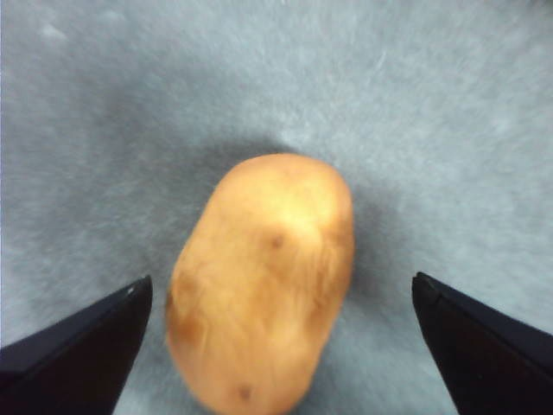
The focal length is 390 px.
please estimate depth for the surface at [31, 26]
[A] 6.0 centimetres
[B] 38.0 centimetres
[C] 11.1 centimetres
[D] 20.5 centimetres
D
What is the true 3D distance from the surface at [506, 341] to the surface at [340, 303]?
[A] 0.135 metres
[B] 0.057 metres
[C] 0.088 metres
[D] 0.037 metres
B
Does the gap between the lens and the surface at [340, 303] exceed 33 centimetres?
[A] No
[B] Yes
A
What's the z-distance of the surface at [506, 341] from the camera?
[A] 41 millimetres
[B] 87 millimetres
B
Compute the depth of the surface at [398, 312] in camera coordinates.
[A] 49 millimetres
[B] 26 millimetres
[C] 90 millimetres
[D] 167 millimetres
D
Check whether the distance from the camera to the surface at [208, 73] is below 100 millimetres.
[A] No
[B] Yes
A
